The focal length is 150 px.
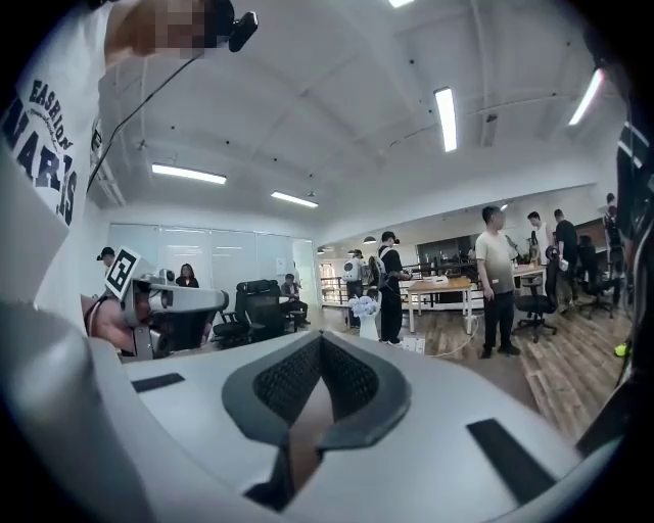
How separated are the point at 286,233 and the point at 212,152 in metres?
2.73

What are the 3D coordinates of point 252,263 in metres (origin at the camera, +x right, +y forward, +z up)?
(-1.727, 3.507, -0.127)

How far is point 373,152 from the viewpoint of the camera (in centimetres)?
296.4

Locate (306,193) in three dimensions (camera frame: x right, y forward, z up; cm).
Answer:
(-54.6, 424.0, 184.9)

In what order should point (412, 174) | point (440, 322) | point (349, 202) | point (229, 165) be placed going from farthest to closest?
point (349, 202) → point (412, 174) → point (229, 165) → point (440, 322)

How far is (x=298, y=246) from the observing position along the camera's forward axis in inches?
185.70

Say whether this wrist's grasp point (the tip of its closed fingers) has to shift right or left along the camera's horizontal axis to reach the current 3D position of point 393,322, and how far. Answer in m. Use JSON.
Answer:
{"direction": "right", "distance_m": 0.958}

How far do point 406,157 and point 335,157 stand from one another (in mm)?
1632

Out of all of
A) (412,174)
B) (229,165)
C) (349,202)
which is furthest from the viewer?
(349,202)

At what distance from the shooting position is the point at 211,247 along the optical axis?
2861 mm

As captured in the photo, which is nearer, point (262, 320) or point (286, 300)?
point (262, 320)

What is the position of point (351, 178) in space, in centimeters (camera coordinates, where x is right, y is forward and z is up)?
(69.4, 383.8, 212.8)

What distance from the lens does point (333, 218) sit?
4.71 meters

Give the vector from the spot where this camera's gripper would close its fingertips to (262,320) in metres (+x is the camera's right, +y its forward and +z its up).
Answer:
(-0.773, 1.658, -0.723)

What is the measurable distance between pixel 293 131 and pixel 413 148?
8.124ft

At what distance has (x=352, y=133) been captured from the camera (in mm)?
2478

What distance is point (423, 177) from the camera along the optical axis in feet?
9.62

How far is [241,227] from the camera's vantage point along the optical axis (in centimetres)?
344.0

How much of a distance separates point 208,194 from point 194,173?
133.9 centimetres

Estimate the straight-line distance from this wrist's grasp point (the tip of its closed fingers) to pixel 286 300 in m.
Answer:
3.01

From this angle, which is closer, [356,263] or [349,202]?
[356,263]

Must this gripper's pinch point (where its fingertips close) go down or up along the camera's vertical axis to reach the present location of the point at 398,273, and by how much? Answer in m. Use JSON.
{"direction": "down", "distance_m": 0.139}

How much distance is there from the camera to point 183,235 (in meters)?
2.49

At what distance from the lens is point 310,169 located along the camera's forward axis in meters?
3.39

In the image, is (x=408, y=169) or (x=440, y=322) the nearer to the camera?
(x=440, y=322)

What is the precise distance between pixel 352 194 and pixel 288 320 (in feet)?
11.96

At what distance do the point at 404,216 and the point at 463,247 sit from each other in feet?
10.00
